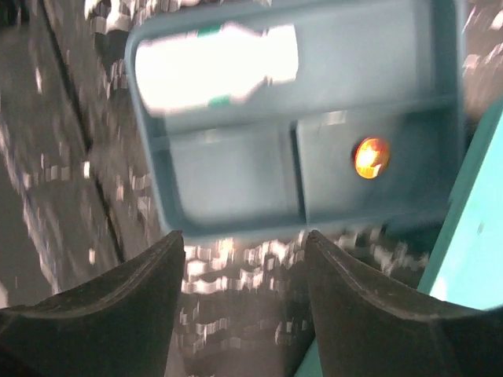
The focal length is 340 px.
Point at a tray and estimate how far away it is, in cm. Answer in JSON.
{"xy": [251, 162], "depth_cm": 26.4}
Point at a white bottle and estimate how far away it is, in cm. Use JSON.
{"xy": [202, 68], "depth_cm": 21.2}
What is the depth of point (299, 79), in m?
0.246
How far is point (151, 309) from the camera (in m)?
0.097
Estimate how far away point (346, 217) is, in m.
0.269
